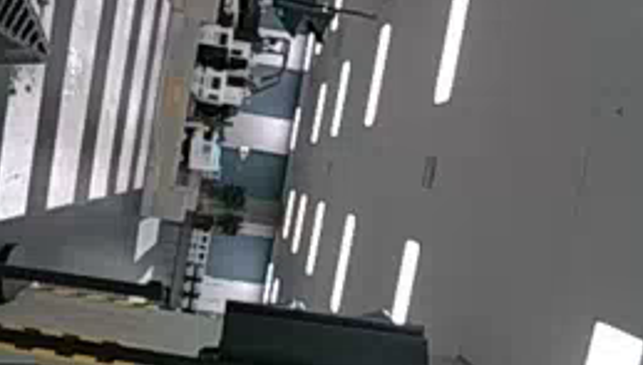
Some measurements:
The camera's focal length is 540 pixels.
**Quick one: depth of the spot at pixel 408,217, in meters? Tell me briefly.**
The spot at pixel 408,217 has a depth from the camera of 5.009 m.

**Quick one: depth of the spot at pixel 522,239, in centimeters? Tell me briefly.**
Along the camera's viewing axis, the spot at pixel 522,239 is 310.0 cm out.

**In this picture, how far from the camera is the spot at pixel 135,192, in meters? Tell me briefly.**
The camera is separated from the spot at pixel 135,192 by 6.055 m.

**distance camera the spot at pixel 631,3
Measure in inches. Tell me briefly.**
The spot at pixel 631,3 has a depth from the camera of 103.5 in.

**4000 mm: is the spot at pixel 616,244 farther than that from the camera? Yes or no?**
no

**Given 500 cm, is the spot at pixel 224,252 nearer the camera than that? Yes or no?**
no

